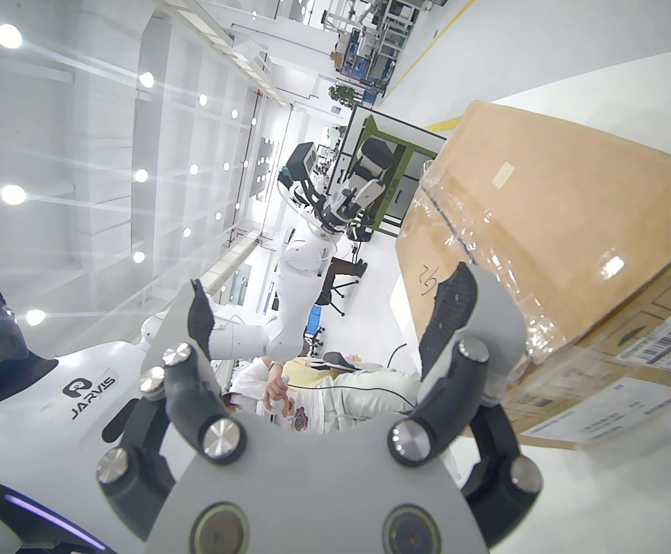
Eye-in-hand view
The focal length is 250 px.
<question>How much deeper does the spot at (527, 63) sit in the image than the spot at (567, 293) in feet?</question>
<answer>3.9</answer>
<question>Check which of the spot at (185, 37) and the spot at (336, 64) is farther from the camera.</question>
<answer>spot at (336, 64)</answer>
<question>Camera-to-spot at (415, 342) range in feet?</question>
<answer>2.0</answer>
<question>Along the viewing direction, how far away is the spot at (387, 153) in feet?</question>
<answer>1.3</answer>
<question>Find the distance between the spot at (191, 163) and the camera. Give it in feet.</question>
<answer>16.9</answer>
